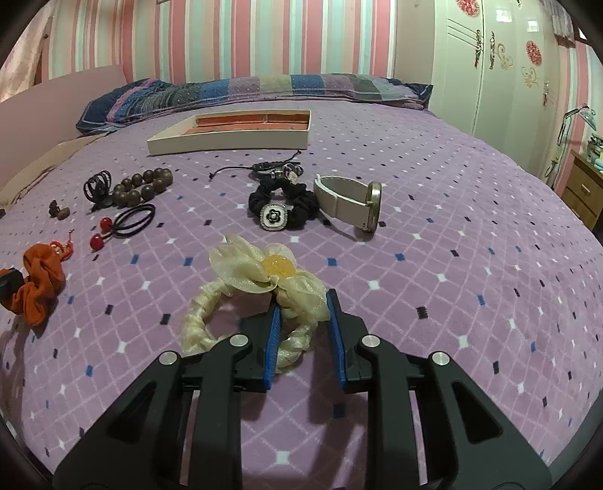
Q1. If the camera were centred on the cream bow scrunchie and should pan to centre the beige watch, which pan direction would be an error, right or left?
A: right
B: left
A1. B

Q2. Suppose you skip the beige watch except when it is nearer the camera than the cream bow scrunchie. Do you skip the beige watch?
A: yes
B: no
A2. A

